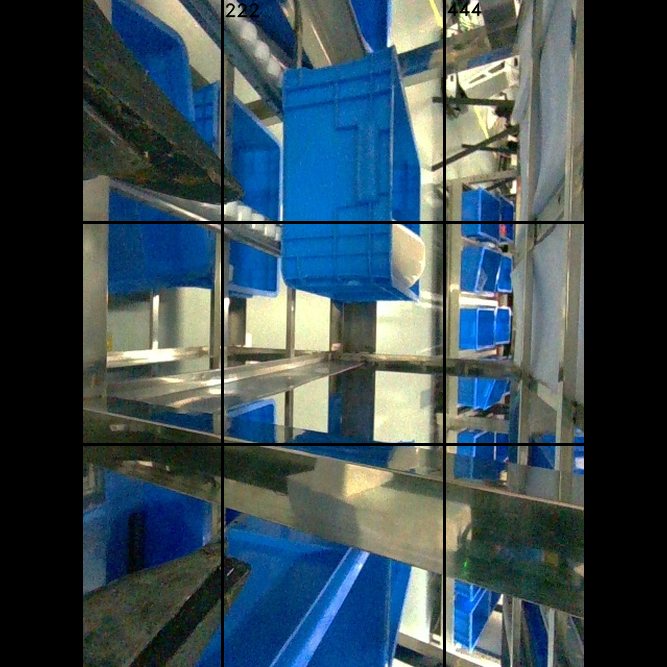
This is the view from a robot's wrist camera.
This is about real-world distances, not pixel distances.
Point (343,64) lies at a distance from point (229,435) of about 22.3in.
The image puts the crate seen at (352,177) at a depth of 22.6in.
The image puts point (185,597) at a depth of 3.4in.
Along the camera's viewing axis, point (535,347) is 22.4in out.
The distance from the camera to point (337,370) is 30.6in.
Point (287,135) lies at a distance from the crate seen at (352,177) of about 4.9in.
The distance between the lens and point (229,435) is 8.9in.
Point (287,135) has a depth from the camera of 23.9in.
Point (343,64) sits 22.8in from the camera.
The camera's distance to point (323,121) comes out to 23.1in.
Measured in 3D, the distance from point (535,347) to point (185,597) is 22.8in.
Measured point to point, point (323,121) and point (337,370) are 16.0in apart.
